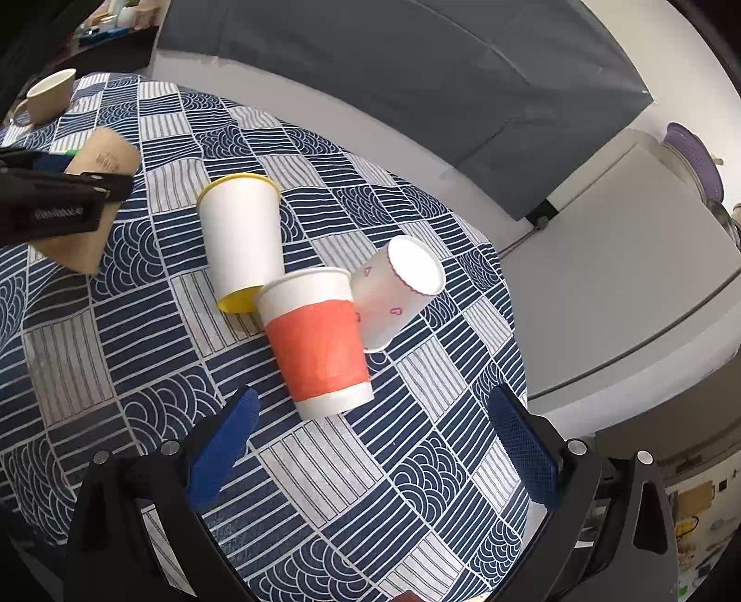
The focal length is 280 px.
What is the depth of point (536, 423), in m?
0.075
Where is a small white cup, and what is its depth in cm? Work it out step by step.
Location: (405, 274)
Opposite edges: (363, 265), (414, 316)
Size in the image = sqrt((414 - 363)^2 + (316 - 265)^2) = 72 px
Real size: about 5.3 cm
Depth = focal length * real size / size in the image = 280 * 5.3 / 72 = 20.6 cm
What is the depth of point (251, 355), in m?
0.197
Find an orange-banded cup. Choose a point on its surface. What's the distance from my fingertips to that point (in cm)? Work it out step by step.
Where the fingertips would meet: pixel (372, 384), depth: about 12.9 cm
Orange-banded cup: pixel (307, 310), depth: about 16.8 cm
Ahead = object depth - fingertip depth = 16.8 - 12.9 = 3.9 cm
Right of the fingertips: about -3.9 cm
Down from the fingertips: about -3.4 cm
Total distance = sqrt(ahead^2 + right^2 + down^2) = sqrt(3.9^2 + (-3.9)^2 + (-3.4)^2) = 6.5 cm
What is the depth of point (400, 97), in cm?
50.0
